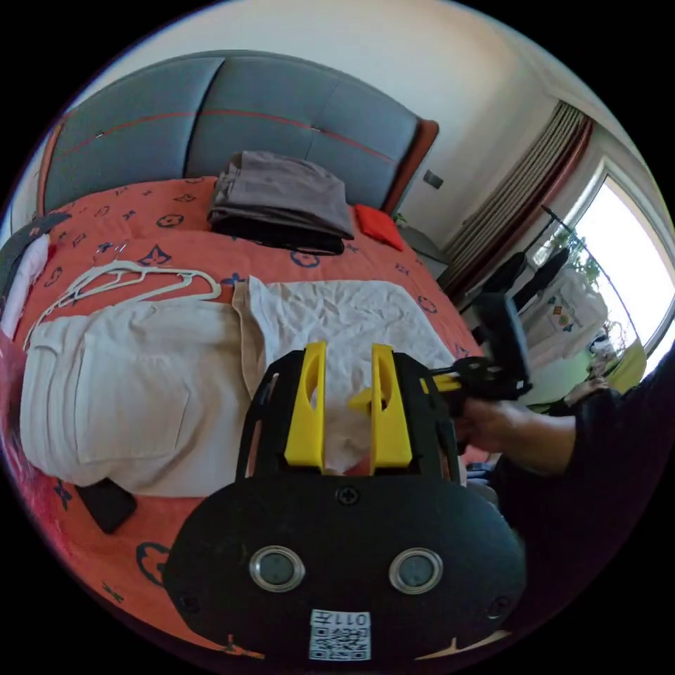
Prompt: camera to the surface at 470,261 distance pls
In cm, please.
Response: 119.4 cm

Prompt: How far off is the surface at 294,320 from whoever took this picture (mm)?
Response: 252 mm

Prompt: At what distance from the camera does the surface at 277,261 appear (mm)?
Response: 354 mm

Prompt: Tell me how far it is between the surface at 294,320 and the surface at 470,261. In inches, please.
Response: 58.9 in

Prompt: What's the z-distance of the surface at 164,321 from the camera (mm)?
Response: 170 mm

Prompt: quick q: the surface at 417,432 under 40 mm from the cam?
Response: Nope

